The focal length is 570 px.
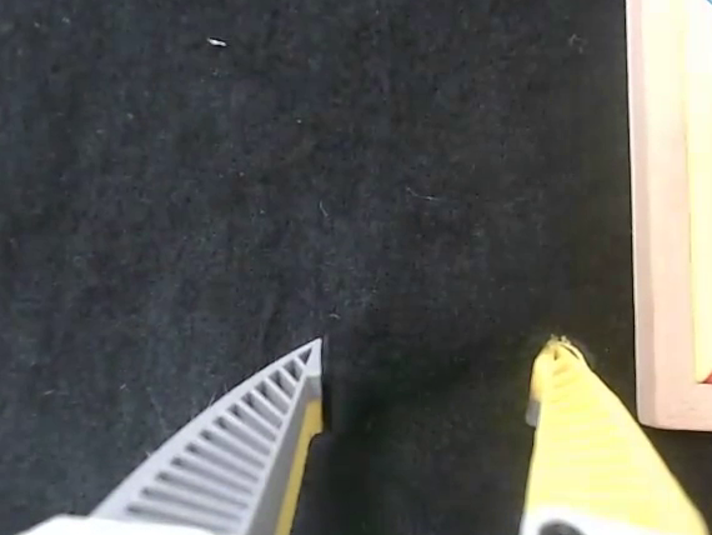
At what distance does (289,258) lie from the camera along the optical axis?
0.452 feet

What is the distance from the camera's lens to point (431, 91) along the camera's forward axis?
0.460ft

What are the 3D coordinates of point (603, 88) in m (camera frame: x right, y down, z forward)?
(0.060, -0.044, 0.139)

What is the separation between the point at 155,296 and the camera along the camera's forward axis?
13.8 cm

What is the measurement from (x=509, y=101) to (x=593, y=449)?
84 mm

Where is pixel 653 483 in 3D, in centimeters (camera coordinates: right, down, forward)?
(4.4, 3.2, 8.4)

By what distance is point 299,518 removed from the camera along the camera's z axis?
0.433 ft

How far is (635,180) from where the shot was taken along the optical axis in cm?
13.6

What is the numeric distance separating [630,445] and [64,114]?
5.68 inches

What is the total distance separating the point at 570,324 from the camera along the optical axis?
0.439ft

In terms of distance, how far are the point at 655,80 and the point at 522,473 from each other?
0.099 metres

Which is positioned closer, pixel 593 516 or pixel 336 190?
pixel 593 516

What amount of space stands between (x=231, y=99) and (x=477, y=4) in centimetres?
6.6

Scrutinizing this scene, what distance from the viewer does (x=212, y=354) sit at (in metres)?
0.136

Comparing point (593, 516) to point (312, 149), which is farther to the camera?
point (312, 149)

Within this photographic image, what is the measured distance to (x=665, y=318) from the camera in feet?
0.432

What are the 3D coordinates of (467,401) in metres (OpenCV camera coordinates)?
(0.026, 0.031, 0.133)

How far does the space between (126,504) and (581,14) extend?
0.144 meters

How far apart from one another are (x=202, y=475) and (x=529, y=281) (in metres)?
0.085

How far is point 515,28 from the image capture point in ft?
0.463
